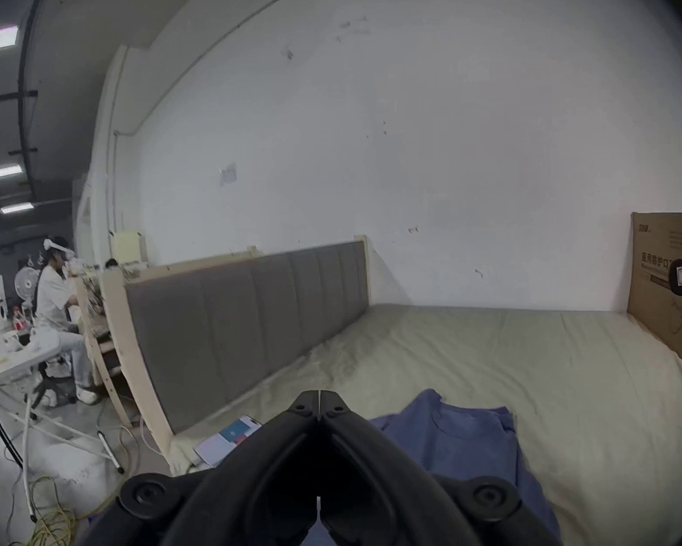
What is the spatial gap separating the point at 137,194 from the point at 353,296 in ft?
11.48

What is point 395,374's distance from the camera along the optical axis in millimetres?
642

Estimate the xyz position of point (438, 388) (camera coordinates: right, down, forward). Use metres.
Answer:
(0.248, 0.282, 0.549)

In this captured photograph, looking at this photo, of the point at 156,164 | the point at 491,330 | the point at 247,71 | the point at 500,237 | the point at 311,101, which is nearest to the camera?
the point at 491,330

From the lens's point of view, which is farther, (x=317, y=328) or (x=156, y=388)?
(x=317, y=328)

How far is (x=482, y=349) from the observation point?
70.5cm

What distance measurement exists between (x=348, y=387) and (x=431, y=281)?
2.722 ft

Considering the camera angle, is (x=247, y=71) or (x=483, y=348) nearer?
(x=483, y=348)

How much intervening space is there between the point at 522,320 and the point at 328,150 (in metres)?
1.35

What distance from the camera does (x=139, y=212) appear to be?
2.68 metres

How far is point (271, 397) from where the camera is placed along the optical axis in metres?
0.57

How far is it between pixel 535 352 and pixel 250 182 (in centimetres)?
190.5

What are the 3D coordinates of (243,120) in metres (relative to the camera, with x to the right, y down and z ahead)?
(-0.738, -1.209, 1.624)

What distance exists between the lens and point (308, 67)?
1311mm

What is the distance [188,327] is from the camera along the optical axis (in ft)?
1.47

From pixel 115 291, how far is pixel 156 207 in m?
2.92

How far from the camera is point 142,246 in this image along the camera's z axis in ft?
9.03

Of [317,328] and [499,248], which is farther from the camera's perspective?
[499,248]

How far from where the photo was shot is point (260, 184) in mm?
1646

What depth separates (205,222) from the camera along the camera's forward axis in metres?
2.00

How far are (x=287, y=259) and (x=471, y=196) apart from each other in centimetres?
93.0

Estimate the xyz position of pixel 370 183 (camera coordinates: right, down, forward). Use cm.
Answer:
(16.7, -49.0, 130.7)

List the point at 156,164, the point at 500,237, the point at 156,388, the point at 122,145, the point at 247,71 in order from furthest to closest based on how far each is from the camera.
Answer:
the point at 122,145 > the point at 156,164 > the point at 247,71 > the point at 500,237 > the point at 156,388
